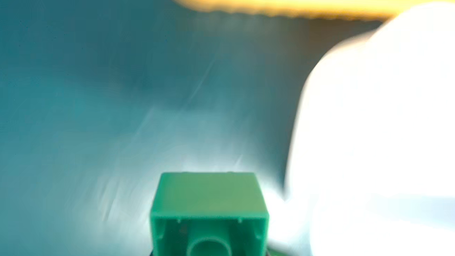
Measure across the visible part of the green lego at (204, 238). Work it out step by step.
Actual size ≈ 3.0 cm
Opposite edges: (152, 238), (266, 238)
Apparent size = 266 - 152 = 114 px
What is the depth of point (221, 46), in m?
0.177
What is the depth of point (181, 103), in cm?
18.1
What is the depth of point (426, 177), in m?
0.223
